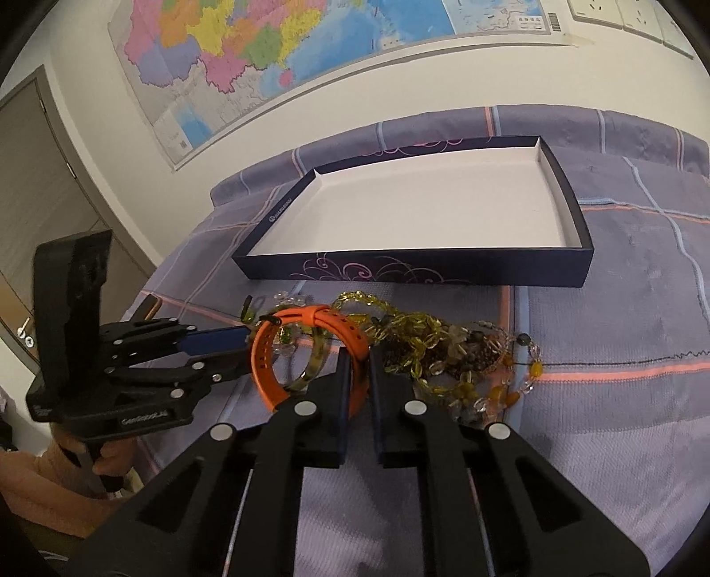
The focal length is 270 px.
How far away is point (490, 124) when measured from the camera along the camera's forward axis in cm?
28.7

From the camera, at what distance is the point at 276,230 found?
0.996 feet

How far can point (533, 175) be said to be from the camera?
0.21 meters

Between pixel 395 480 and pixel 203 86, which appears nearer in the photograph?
pixel 395 480

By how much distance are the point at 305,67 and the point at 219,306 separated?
1.266 feet

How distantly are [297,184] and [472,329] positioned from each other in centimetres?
28.9

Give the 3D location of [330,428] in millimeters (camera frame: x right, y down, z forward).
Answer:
(-8, 42, 73)

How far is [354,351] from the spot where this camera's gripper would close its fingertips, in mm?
13

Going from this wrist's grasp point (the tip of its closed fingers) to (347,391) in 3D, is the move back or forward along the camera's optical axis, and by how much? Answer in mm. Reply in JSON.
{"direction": "back", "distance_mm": 38}

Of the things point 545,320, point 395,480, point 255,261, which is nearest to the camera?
point 395,480

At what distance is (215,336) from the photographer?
180mm

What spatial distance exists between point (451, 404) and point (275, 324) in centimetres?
9.6

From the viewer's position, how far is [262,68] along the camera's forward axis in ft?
1.12

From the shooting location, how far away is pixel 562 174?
157mm

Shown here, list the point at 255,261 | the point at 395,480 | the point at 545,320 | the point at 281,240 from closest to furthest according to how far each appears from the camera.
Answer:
the point at 395,480, the point at 545,320, the point at 255,261, the point at 281,240

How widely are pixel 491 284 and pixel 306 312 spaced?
112 millimetres

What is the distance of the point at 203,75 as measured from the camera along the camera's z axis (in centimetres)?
37.1

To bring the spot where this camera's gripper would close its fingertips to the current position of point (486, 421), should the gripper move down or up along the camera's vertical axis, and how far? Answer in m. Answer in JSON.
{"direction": "down", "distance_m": 0.027}

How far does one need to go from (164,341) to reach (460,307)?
20.7 centimetres

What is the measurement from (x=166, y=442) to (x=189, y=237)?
434 millimetres

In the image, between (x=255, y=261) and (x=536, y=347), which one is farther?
(x=255, y=261)

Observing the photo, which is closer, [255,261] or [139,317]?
[255,261]

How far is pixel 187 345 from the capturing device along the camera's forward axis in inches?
6.59

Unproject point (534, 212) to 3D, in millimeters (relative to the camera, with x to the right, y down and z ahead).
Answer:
(145, -60, 183)

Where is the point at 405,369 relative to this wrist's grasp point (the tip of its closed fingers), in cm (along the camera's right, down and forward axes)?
(2.5, 0.8, 1.0)

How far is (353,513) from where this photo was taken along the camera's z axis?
0.313 ft

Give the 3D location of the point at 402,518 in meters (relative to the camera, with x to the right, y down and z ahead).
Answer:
(0.020, 0.103, 0.087)
